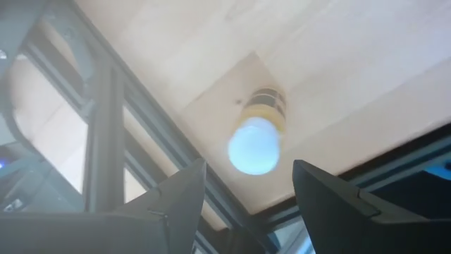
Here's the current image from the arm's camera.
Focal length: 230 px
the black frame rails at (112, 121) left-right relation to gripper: left
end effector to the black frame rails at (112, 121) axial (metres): 0.075
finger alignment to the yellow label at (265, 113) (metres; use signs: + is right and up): 0.013, 0.017
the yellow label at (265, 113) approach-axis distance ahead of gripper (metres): 0.037
